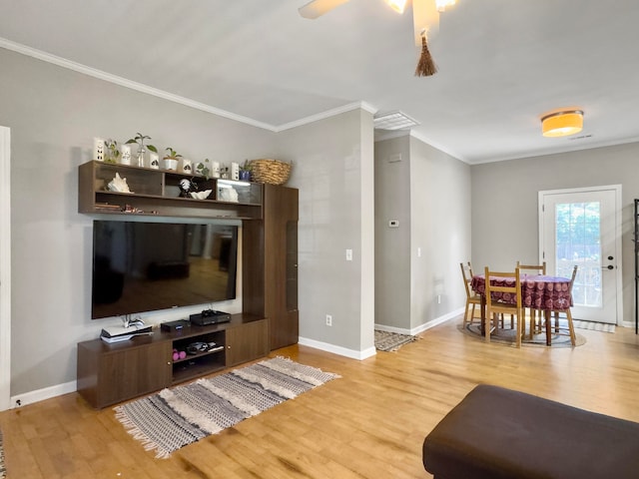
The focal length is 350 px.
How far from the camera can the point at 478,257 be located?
6562mm

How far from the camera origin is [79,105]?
2.98m

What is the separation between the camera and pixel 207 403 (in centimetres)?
270

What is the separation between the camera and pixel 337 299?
13.0ft

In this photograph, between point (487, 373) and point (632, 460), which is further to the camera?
point (487, 373)

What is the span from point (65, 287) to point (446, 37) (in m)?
3.54

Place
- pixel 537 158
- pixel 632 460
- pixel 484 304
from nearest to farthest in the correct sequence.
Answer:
1. pixel 632 460
2. pixel 484 304
3. pixel 537 158

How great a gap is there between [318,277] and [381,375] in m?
1.33

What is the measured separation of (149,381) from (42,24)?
2.71m

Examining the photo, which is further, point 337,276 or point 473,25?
point 337,276

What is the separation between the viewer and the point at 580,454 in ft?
4.46

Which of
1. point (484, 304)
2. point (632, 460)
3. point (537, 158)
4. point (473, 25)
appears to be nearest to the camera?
point (632, 460)

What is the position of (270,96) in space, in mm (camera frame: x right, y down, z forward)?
(-505, -1463, 3607)

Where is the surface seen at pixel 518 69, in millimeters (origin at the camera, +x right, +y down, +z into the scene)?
(1719, -1469, 3049)

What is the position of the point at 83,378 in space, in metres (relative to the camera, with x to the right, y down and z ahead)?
(-1.87, 1.11, 2.80)

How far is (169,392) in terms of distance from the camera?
2.87m

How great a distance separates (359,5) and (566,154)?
505cm

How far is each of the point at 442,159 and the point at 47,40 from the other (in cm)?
501

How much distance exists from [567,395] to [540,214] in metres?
3.79

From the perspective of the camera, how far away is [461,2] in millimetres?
2160

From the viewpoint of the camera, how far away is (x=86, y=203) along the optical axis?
2.84m

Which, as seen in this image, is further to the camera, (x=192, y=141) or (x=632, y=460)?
(x=192, y=141)

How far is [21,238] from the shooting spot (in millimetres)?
2693
